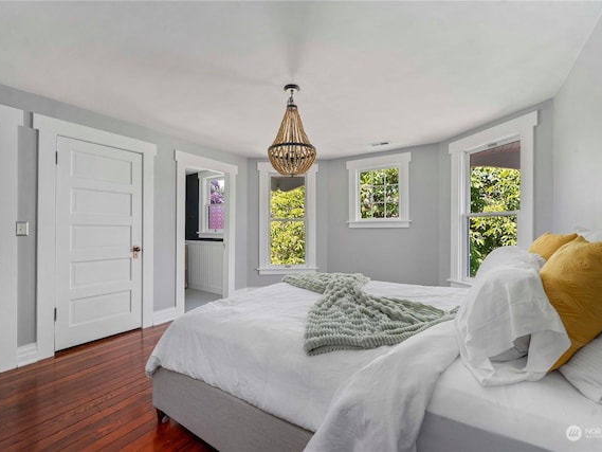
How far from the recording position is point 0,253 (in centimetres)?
246

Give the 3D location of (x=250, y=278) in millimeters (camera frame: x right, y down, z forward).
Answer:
(-775, 808, 4759)

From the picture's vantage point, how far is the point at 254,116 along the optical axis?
3.05 meters

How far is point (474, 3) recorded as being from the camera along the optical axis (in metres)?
1.52

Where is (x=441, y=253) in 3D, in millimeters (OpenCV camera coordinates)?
(1786, 349, 3916)

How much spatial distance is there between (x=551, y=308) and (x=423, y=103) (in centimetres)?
231

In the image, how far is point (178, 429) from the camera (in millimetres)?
1774

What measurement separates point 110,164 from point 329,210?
9.61 ft

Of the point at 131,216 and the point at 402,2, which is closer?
the point at 402,2

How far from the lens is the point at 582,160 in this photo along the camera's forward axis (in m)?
2.01

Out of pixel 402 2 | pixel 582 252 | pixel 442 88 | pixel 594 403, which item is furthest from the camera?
pixel 442 88

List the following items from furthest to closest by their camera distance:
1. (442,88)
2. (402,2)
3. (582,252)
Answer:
(442,88) → (402,2) → (582,252)

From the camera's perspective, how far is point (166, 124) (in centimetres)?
332

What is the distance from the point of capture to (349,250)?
4.68 m

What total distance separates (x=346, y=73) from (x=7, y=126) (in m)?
2.68

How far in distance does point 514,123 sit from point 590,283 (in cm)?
264

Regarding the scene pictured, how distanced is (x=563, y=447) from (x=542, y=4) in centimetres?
191

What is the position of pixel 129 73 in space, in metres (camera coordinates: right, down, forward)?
(-1.23, -1.09, 2.25)

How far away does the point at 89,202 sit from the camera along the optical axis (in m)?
3.02

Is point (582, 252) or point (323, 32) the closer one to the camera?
point (582, 252)

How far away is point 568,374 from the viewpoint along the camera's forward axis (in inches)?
34.3

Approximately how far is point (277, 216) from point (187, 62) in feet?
9.73

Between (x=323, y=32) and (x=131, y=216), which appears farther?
(x=131, y=216)
